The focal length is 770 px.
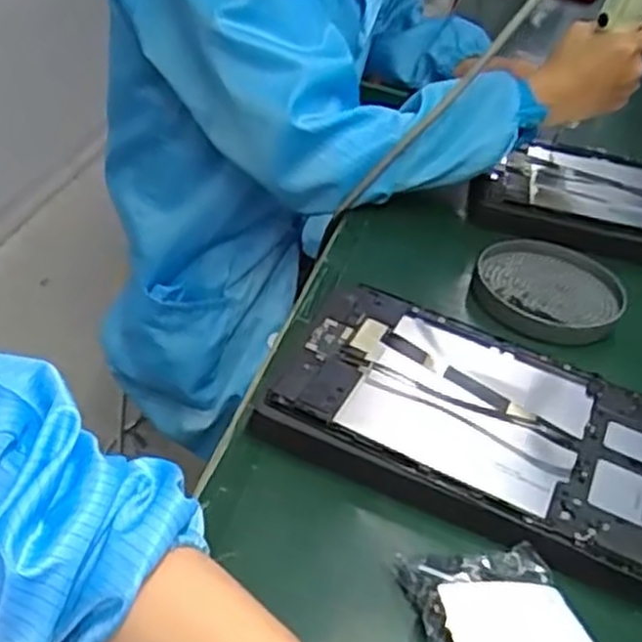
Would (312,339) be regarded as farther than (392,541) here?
Yes

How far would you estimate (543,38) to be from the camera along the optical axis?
134.4 cm

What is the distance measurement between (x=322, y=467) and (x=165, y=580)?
0.179 meters

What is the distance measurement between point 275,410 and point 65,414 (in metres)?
0.177

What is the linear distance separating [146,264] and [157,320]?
0.205 ft

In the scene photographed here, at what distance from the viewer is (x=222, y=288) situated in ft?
2.837

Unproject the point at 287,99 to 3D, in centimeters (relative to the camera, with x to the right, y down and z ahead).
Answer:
(-2.9, -18.5, 65.2)

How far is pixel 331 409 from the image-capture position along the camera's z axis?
1.597ft

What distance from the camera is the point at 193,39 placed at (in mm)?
677

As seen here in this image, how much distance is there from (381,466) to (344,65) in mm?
372

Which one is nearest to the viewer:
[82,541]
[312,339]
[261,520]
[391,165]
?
[82,541]

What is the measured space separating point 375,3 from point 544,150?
23.3cm

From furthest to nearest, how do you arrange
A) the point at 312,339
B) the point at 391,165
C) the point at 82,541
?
1. the point at 391,165
2. the point at 312,339
3. the point at 82,541

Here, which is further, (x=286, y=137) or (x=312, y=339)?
(x=286, y=137)

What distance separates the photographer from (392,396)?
515 mm

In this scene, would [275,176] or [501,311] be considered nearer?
[501,311]

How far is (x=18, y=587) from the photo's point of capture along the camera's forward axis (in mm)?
275

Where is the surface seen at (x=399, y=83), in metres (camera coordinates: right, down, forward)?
(0.091, -0.285, 0.951)

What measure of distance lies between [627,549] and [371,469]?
0.143m

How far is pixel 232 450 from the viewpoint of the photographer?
1.555 feet

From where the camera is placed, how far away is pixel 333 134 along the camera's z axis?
686 millimetres

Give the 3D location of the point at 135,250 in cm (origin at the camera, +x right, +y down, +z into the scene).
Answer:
(-20.6, -7.8, 84.1)

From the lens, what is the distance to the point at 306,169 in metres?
0.693
